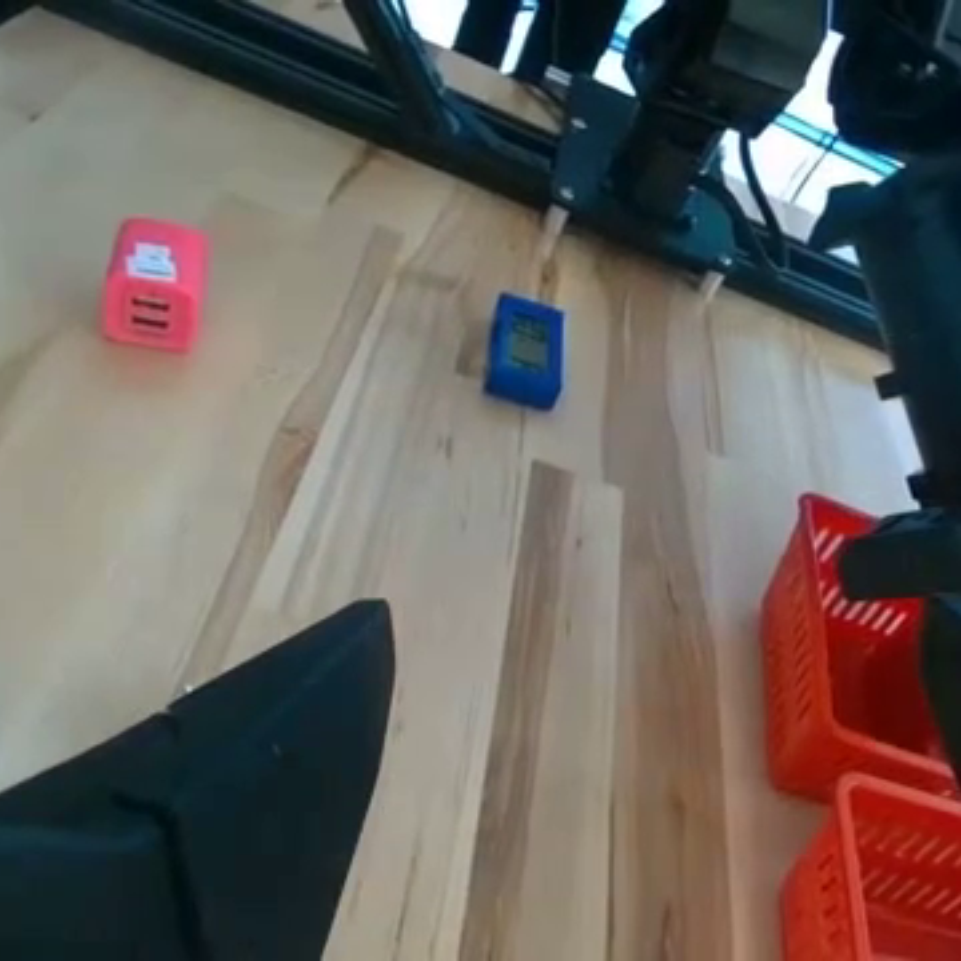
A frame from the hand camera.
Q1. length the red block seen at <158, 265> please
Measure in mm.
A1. approx. 49 millimeters

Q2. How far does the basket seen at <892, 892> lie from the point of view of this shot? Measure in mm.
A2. approx. 297 millimeters

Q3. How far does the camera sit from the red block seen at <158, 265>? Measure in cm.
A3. approx. 32.8 centimeters

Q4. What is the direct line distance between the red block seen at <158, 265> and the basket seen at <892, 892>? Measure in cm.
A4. approx. 35.3 centimeters

